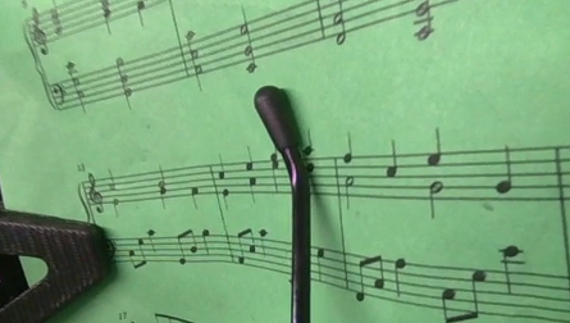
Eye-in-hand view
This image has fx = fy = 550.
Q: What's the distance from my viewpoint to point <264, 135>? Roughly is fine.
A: roughly 4 in
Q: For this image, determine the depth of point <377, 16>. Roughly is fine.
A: roughly 3 in
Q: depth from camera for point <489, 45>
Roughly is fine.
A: roughly 3 in
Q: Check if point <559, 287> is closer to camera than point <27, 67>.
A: yep
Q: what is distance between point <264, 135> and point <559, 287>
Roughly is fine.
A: roughly 2 in
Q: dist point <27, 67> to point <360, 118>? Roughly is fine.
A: roughly 4 in
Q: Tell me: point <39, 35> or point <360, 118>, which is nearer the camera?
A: point <360, 118>
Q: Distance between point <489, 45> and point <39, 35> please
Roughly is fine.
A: roughly 4 in
